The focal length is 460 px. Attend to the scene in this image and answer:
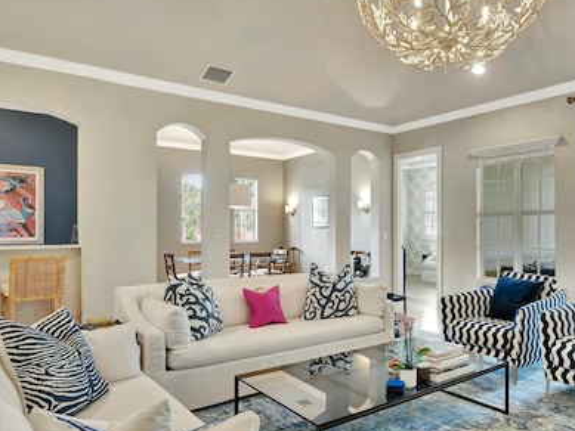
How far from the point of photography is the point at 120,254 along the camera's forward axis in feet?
17.4

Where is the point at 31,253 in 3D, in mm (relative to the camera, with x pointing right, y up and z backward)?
(-2655, -421, -5323)

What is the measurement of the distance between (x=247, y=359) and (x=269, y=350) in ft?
0.56

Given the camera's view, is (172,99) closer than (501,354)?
No

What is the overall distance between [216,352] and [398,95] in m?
4.25

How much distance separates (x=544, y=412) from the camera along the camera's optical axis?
283 centimetres

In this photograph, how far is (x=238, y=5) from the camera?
4336mm

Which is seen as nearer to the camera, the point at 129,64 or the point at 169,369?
the point at 169,369

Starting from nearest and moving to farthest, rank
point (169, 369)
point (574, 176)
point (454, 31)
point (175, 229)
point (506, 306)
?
point (454, 31) → point (169, 369) → point (506, 306) → point (574, 176) → point (175, 229)

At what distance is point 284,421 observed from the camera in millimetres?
2926

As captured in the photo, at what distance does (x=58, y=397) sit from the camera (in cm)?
200

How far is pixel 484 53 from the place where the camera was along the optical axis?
8.96 feet

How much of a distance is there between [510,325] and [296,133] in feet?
12.8

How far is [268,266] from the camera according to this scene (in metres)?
9.83

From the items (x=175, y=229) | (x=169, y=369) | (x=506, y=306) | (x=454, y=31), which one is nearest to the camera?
(x=454, y=31)

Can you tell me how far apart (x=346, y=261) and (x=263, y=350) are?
141 inches

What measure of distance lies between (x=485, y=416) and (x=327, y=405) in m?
1.25

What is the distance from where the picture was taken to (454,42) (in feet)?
8.53

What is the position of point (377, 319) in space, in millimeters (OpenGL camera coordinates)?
(809, -930, -3995)

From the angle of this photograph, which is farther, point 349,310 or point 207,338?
point 349,310

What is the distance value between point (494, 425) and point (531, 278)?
182 centimetres

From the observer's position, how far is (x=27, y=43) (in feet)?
15.6

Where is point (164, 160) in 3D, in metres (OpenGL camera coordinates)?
(-2.29, 1.04, -9.45)
